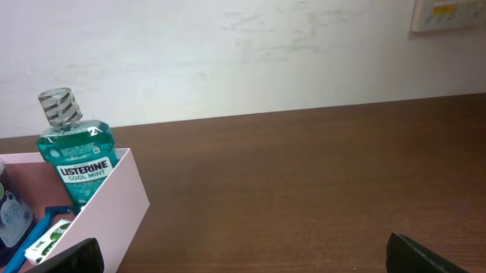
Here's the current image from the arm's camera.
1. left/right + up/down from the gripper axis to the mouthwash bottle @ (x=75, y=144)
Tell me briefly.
It's 17.4 cm left and 4.5 cm down.
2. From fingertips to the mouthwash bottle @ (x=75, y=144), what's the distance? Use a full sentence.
The Euclidean distance from the gripper fingertips to the mouthwash bottle @ (x=75, y=144) is 27.1 cm.
